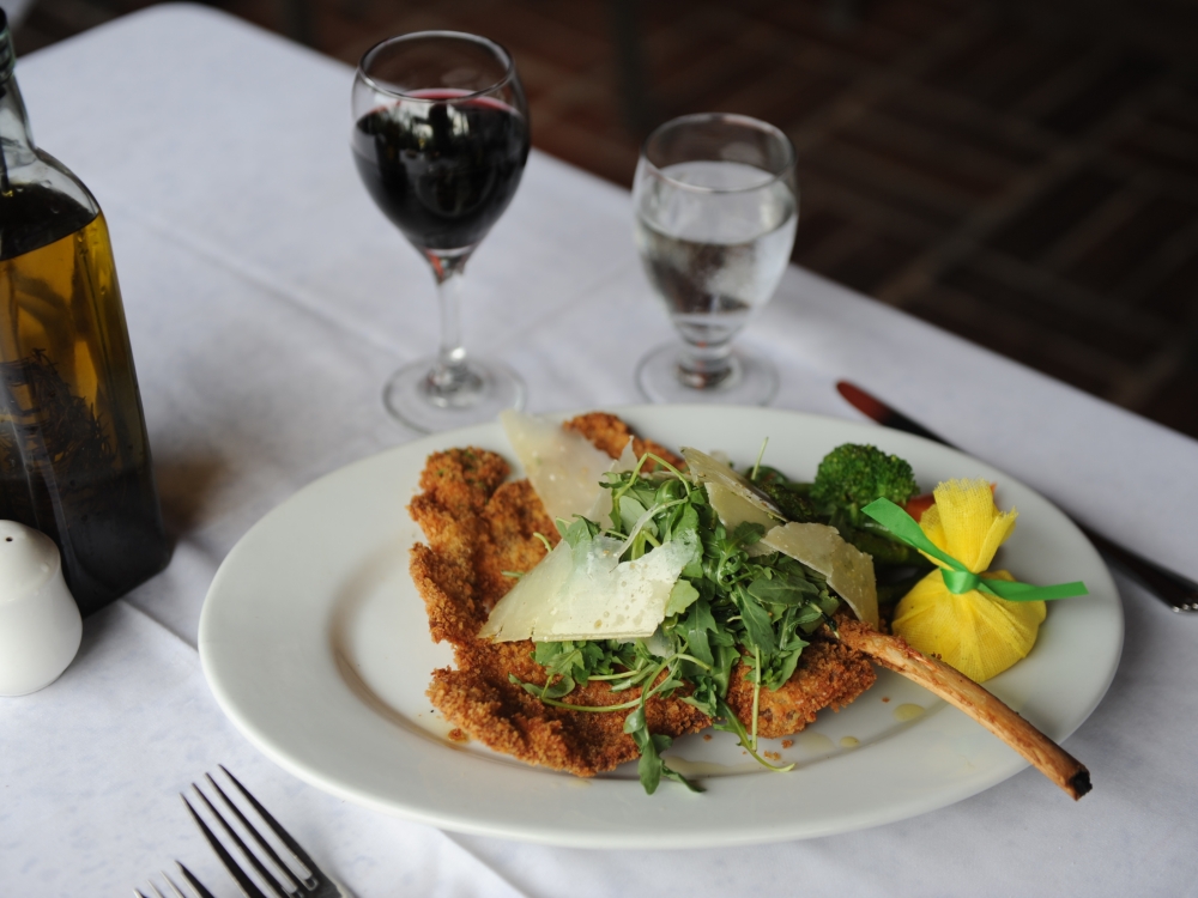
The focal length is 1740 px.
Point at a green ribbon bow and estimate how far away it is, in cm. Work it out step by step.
Position in the image: (957, 569)
Opposite edges: (861, 509), (1087, 593)
Size in pixels = √((1087 − 861)² + (593 − 509)²) = 241 px
True size ≈ 8.8 cm
Distance from the camera = focal length × true size / size in pixels = 1740 × 8.8 / 241 = 63.5 cm
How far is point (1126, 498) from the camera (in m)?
0.762
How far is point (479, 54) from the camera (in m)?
0.752
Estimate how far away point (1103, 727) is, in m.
0.651
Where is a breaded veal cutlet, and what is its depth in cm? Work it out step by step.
Position in the image: (477, 581)
Opposite edges: (409, 509), (782, 735)
Size in pixels = √((782 − 409)² + (735 − 509)²) = 436 px
True size ≈ 15.9 cm
Distance from the camera = focal length × true size / size in pixels = 1740 × 15.9 / 436 = 63.5 cm
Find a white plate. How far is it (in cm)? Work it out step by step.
Position in the image: (379, 657)
Opposite edges: (206, 657), (1105, 679)
Size in pixels = √((1105 − 206)² + (679 − 657)²) = 899 px
True size ≈ 32.3 cm
Distance from the camera = focal length × true size / size in pixels = 1740 × 32.3 / 899 = 62.5 cm
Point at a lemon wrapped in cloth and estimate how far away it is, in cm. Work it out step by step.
Position in the image: (964, 583)
Opposite edges: (936, 487), (1000, 672)
Size in pixels = √((1000 − 936)² + (672 − 487)²) = 196 px
True size ≈ 7.1 cm
Distance from the camera = focal length × true size / size in pixels = 1740 × 7.1 / 196 = 63.0 cm
